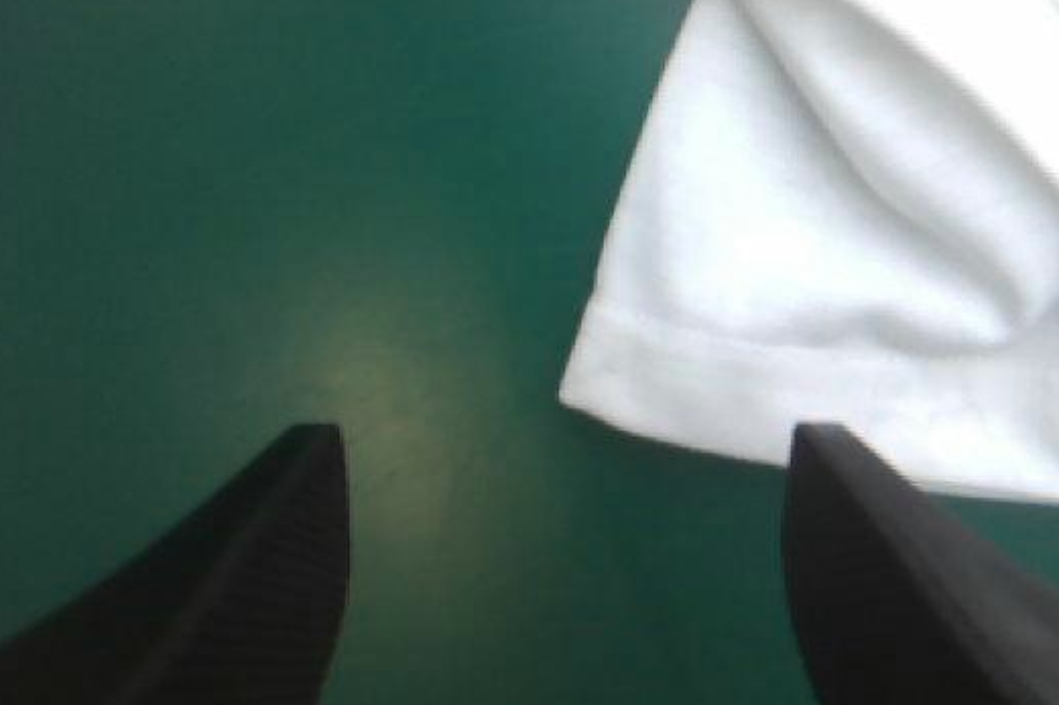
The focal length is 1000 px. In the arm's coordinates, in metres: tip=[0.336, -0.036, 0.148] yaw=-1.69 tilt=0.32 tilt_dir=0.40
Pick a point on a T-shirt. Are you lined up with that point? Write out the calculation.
T-shirt: at (921, 204)
Going straight down, the gripper lands at: (622, 383)
Error right in the image ≈ 0.050 m
Error up in the image ≈ 0.030 m
Image right, in the arm's axes = (cos(yaw), sin(yaw)) = (cos(-1.69), sin(-1.69)) = (-0.119, -0.993)
Image up, in the arm's axes = (-sin(yaw), cos(yaw)) = (0.993, -0.119)
Move = error right × image right + error up × image up = 0.050 × (-0.119, -0.993) + 0.030 × (0.993, -0.119) = (0.024, -0.053) m
New position = tip + move = (0.336, -0.036) + (0.024, -0.053) = (0.360, -0.089) m
Distance to move = √(0.024² + (-0.053)²) = 0.058 m
Lined up (within 0.02 m)? 0.058 ≥ 0.02, so no
